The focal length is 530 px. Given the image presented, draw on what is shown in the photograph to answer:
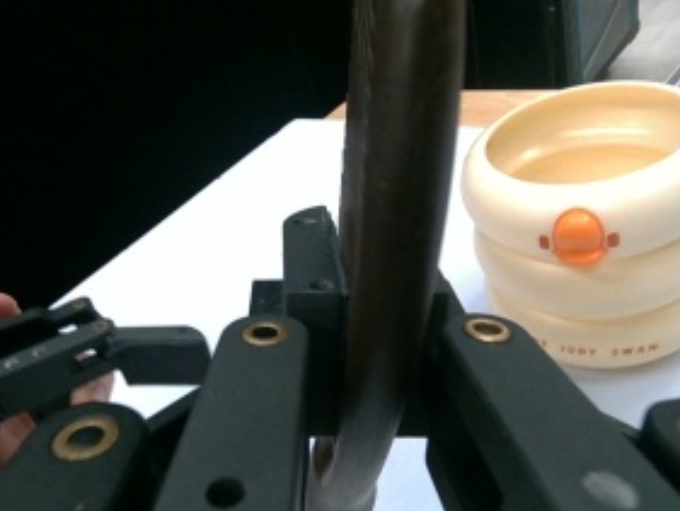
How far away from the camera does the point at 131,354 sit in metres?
0.187

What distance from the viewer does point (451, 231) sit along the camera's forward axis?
0.363 meters

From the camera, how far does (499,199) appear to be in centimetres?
21.2

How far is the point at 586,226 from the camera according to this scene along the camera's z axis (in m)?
0.189

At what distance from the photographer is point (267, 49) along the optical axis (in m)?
1.277

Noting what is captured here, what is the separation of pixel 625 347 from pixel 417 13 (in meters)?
0.215

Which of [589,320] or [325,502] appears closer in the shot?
[325,502]

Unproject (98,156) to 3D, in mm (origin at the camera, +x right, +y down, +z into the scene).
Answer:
(-484, -199, 1023)

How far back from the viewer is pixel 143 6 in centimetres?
102.8

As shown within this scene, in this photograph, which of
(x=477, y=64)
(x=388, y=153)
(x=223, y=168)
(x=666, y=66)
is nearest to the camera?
(x=388, y=153)

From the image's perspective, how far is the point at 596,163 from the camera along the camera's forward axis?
253 millimetres

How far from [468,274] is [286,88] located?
1.139 metres

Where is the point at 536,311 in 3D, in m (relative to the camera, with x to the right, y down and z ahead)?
(0.087, 0.025, 0.239)

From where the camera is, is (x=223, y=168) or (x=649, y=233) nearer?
(x=649, y=233)

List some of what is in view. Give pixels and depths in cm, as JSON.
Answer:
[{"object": "dark handle", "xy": [393, 216], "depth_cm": 6.3}]

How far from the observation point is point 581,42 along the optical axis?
60.27 inches

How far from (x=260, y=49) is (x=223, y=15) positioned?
123 millimetres

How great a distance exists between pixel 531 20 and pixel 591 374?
1370 mm
